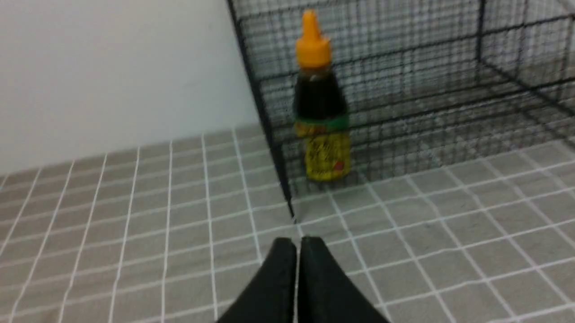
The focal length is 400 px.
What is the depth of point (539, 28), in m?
0.619
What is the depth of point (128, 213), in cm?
49.3
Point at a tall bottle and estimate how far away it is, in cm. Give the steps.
Position in the image: (320, 104)
Opposite edges: (295, 97), (342, 94)
Size in the image = √((342 − 295)² + (97 − 94)²) = 47 px
Real size ≈ 4.6 cm
Distance = focal length × real size / size in the image = 400 × 4.6 / 47 = 39.1 cm
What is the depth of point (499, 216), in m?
0.412
